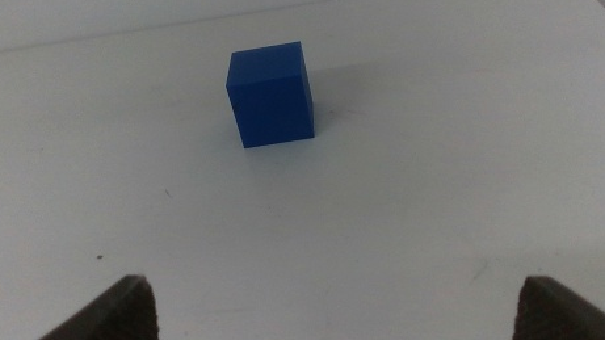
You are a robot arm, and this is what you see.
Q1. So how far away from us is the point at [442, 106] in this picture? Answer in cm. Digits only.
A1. 42.1

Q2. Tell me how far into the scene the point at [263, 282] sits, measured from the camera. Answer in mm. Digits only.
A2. 316

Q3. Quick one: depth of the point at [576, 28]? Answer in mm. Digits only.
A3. 480

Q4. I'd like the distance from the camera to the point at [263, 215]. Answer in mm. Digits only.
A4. 361

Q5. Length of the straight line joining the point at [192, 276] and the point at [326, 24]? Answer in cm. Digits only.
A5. 33.2

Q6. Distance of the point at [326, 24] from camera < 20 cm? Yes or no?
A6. no

